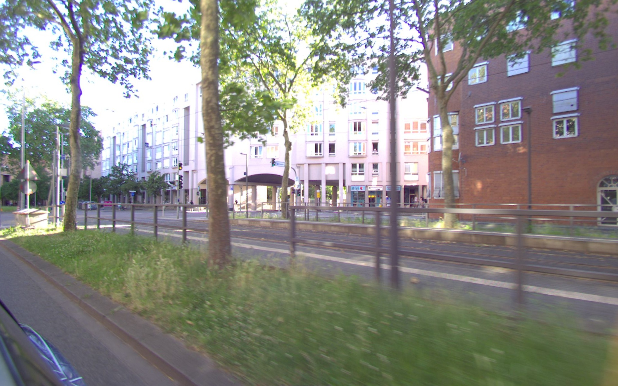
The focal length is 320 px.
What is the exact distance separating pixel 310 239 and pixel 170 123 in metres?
54.9

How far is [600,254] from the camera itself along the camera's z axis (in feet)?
27.7

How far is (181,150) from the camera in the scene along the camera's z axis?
5591 centimetres

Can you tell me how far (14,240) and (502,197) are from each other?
93.9 feet

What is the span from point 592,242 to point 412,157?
34.5 m

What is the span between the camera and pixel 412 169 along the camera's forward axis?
4240cm

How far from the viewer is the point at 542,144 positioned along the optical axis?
23.1m

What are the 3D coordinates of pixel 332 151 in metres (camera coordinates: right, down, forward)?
(4.05, -5.61, 46.03)

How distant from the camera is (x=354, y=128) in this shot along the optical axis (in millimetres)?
46646

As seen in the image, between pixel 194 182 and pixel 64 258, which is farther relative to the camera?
pixel 194 182

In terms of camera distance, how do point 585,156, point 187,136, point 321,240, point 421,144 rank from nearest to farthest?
1. point 321,240
2. point 585,156
3. point 421,144
4. point 187,136

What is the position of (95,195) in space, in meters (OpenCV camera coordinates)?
(-47.03, 0.75, 72.25)

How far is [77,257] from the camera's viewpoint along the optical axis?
23.4 feet

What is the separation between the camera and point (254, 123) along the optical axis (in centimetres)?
628

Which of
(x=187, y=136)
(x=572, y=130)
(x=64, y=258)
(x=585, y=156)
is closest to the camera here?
(x=64, y=258)

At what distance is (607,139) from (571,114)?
257 centimetres

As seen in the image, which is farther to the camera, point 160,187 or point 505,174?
point 160,187

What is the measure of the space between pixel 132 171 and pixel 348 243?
7200 centimetres

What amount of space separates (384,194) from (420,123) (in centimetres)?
1028

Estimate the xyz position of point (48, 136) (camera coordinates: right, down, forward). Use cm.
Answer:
(-3726, -783, 4679)

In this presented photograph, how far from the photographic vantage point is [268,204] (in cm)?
6647

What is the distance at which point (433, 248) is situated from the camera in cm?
974

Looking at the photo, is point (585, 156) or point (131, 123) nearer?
point (585, 156)
